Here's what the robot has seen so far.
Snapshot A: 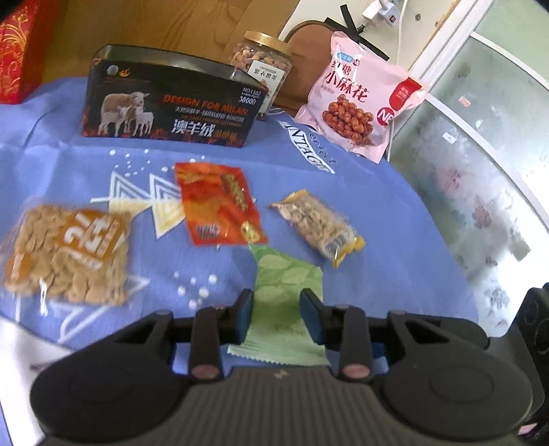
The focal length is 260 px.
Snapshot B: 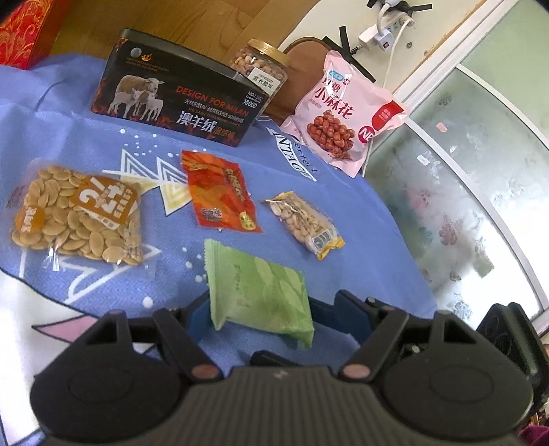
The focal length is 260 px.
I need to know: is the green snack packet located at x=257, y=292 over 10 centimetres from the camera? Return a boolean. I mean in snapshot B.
true
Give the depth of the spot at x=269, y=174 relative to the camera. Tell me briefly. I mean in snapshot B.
32.0 centimetres from the camera.
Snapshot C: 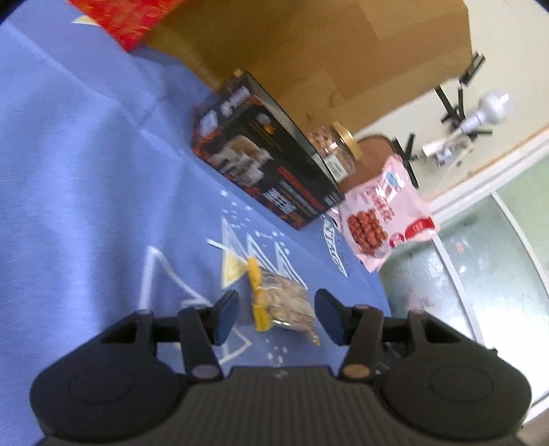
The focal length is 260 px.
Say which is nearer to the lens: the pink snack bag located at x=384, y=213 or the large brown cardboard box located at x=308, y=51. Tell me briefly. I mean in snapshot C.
The large brown cardboard box is in front.
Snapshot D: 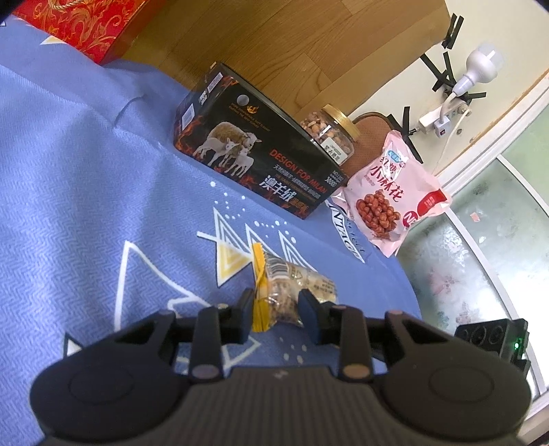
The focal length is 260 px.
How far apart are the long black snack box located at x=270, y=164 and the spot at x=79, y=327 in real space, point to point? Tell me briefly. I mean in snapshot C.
The distance is about 23.6 centimetres.
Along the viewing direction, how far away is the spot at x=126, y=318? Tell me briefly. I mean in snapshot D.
It's 9.3 centimetres away.
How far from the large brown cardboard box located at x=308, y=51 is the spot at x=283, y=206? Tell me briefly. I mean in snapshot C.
Just about 28.8 centimetres.
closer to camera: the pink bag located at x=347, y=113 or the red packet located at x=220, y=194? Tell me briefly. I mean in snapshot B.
The red packet, by the look of it.
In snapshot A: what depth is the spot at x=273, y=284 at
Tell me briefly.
I'd estimate 16.8 centimetres.
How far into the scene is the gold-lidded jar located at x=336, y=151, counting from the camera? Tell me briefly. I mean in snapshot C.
44.0 centimetres, roughly.
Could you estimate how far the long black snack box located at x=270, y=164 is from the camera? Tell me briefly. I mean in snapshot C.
It's roughly 27.1 centimetres from the lens.
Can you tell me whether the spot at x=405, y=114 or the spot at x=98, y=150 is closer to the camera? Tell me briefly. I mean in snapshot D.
The spot at x=98, y=150 is in front.
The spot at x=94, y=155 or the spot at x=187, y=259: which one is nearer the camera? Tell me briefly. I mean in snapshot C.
The spot at x=94, y=155 sits closer.
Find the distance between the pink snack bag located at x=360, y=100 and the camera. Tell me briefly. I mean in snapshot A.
I'd say 45.0 centimetres.
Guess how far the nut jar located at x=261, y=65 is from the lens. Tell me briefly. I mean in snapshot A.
Around 34.7 centimetres.
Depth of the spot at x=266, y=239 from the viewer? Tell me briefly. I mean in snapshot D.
It's roughly 23.7 centimetres from the lens.
